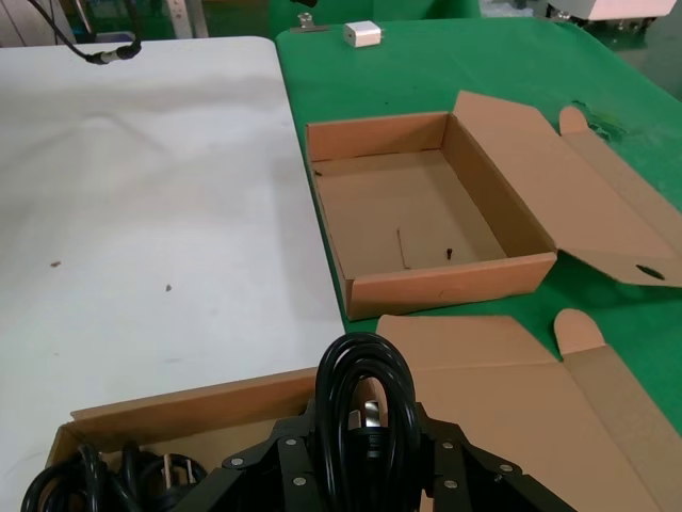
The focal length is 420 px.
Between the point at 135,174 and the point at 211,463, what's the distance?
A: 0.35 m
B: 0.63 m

A

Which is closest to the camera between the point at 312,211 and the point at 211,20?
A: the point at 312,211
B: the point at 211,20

A

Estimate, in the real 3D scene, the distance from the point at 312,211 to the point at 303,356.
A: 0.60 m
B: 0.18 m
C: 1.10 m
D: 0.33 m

B

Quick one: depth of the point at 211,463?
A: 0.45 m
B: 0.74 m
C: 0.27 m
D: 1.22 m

C

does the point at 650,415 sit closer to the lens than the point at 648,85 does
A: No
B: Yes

B

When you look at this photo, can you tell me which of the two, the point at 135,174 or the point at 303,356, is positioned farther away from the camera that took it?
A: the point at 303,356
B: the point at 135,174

B

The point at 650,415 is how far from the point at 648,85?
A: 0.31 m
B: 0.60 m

B

